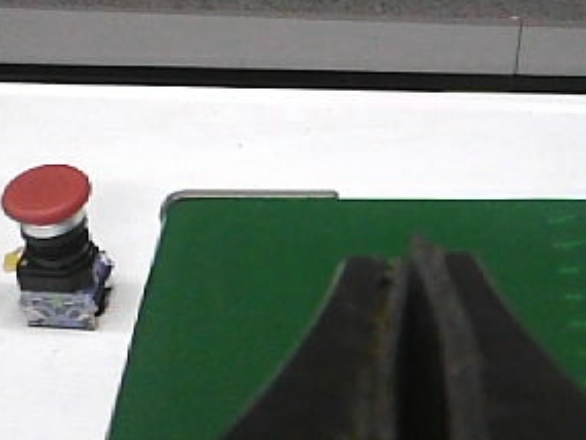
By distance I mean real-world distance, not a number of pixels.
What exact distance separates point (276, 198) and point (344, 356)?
1.234 ft

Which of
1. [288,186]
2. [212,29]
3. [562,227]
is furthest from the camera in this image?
[212,29]

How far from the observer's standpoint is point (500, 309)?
0.104m

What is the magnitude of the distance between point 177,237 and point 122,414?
0.300ft

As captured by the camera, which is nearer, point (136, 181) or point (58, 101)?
point (136, 181)

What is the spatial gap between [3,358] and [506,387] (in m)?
0.442

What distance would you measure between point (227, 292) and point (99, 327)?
10.8cm

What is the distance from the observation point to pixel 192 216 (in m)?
0.462

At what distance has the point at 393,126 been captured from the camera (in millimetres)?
620

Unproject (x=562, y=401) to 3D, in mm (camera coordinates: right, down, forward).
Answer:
(22, 15, 84)

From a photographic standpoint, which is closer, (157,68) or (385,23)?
(385,23)

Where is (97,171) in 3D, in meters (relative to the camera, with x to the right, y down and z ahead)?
(-0.112, -0.029, 0.602)

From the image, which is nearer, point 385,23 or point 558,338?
point 558,338

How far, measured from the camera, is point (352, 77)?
65.1 centimetres

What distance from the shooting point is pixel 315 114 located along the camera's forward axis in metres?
0.633

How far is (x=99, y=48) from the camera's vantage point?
65.7 cm

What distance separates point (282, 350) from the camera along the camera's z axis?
1.326ft

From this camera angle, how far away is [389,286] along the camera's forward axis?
0.364 feet

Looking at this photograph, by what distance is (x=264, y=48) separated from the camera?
64.1 cm

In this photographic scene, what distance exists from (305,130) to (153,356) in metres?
0.247

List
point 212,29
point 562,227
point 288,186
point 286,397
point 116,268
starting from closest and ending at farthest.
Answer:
point 286,397 < point 562,227 < point 116,268 < point 288,186 < point 212,29

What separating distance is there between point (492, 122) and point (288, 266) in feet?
0.768

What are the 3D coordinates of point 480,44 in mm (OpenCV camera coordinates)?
(118, -110, 622)
